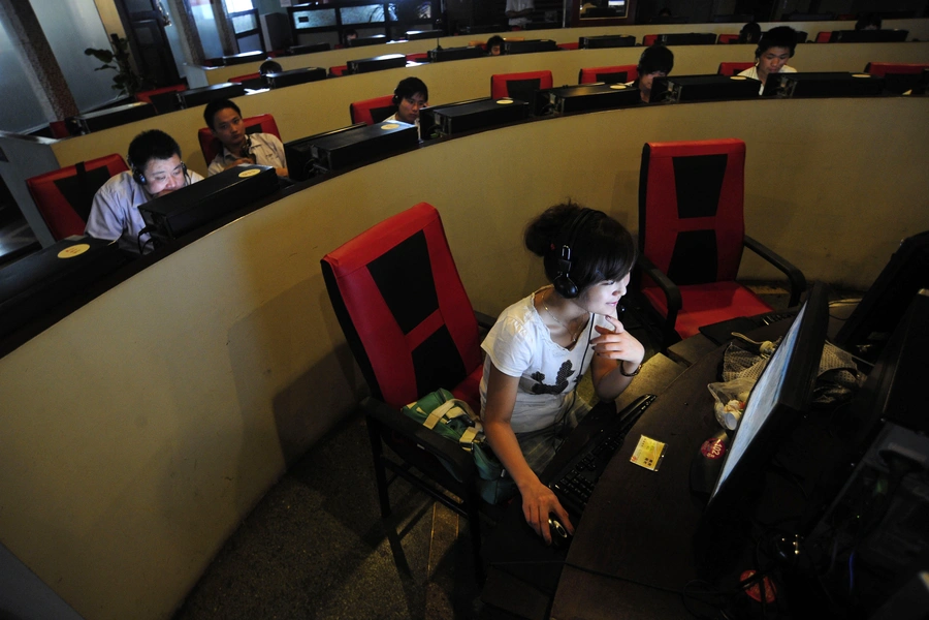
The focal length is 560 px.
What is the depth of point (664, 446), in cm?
112.7
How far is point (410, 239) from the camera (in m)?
1.368
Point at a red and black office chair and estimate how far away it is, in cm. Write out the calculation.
Position in the image: (411, 348)
Opposite edges: (386, 221), (479, 578)
Apparent size = sqrt((479 - 386)^2 + (578 - 221)^2) = 369 px
Real size ≈ 90.0 cm
Distance = focal length * real size / apparent size = 560 * 90.0 / 369 = 136.6 cm
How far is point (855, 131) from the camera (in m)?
2.320
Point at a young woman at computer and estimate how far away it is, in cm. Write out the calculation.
Position in the image: (558, 348)
Opposite edges: (527, 522), (593, 212)
Apparent size = sqrt((593 - 527)^2 + (522 - 212)^2) = 317 px
Real size ≈ 68.8 cm
Distance = focal length * real size / apparent size = 560 * 68.8 / 317 = 121.5 cm
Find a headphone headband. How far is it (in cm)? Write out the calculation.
Position in the image: (567, 254)
Opposite edges: (561, 295), (581, 209)
Apparent size = sqrt((581 - 561)^2 + (295 - 209)^2) = 88 px
Real size ≈ 17.6 cm
Distance = focal length * real size / apparent size = 560 * 17.6 / 88 = 112.0 cm
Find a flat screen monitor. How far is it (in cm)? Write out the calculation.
Position in the image: (772, 405)
Opposite edges: (718, 517), (824, 285)
Apparent size = sqrt((824 - 718)^2 + (517 - 285)^2) = 255 px
Real size ≈ 36.6 cm
Distance = focal length * real size / apparent size = 560 * 36.6 / 255 = 80.4 cm
